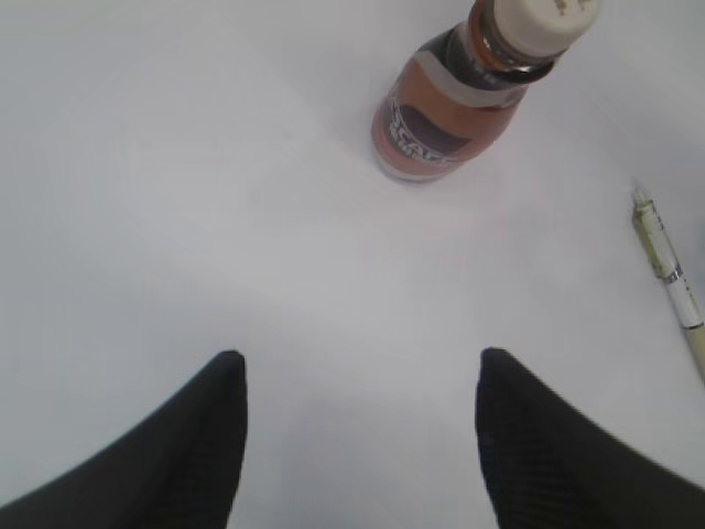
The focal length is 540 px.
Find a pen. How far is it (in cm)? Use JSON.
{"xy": [672, 281], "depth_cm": 34.6}
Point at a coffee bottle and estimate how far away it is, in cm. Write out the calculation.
Position in the image: (463, 105)
Opposite edges: (436, 37), (517, 106)
Size in the image = sqrt((517 - 436)**2 + (106 - 37)**2) = 106 px
Physical size ~ 4.5 cm
Distance = focal length * physical size / size in the image = 540 * 4.5 / 106 = 22.9 cm
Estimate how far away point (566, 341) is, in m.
0.330
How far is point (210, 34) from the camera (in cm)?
30.9
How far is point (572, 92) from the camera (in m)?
0.348
